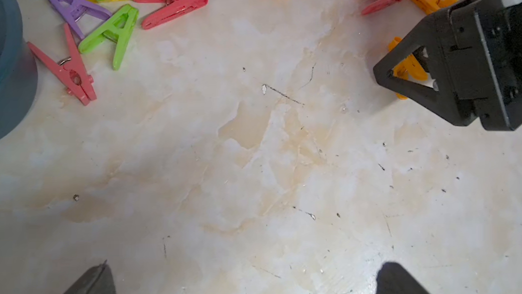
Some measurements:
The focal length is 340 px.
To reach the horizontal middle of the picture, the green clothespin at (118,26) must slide right.
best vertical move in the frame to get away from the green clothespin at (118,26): down
